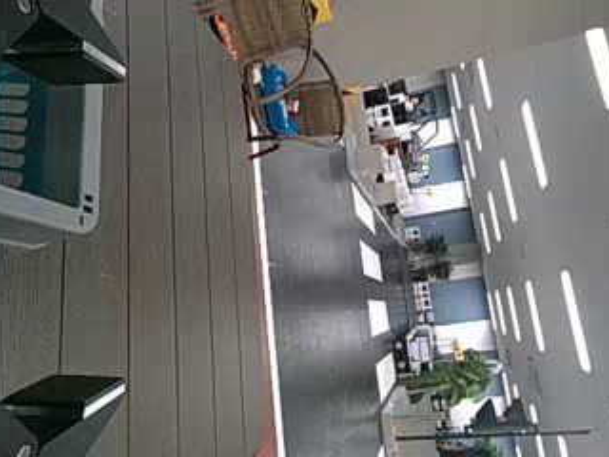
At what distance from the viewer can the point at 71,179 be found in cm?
27.9

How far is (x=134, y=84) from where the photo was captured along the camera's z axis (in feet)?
1.752

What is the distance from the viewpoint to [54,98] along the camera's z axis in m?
0.297

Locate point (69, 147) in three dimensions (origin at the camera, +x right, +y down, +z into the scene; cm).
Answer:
(-15.9, -5.5, 28.5)

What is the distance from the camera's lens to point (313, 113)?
219.5 cm

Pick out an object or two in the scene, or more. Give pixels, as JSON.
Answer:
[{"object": "table slats", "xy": [166, 269]}]

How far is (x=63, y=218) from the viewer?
24.7 cm

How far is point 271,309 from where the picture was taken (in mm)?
2692

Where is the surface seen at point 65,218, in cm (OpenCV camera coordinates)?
(-14.0, -0.6, 24.8)

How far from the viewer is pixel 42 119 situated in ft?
0.978

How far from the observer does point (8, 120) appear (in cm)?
30.2
